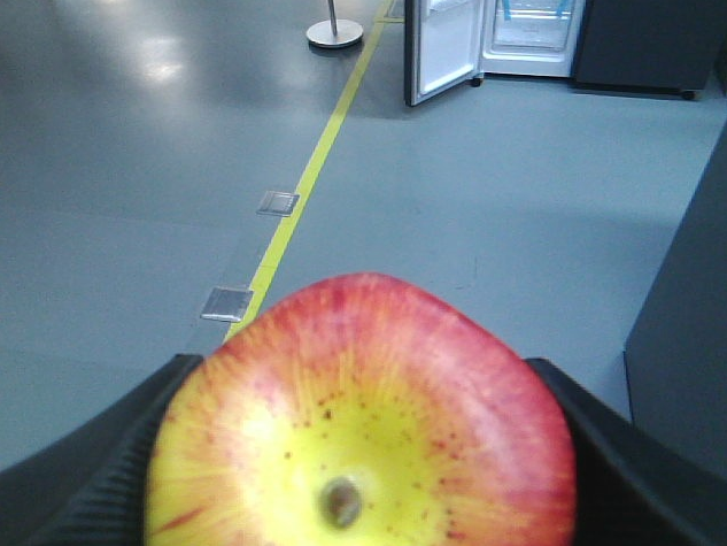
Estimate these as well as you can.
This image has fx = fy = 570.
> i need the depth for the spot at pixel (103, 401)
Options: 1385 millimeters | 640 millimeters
1385 millimeters
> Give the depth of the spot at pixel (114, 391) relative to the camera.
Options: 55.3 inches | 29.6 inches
55.3 inches
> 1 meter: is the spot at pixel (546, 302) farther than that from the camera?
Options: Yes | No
Yes
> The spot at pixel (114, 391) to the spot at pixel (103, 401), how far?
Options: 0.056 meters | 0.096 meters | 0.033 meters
0.033 meters
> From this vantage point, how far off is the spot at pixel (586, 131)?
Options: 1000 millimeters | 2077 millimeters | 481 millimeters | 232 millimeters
2077 millimeters
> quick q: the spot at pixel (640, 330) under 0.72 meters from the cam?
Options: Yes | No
No
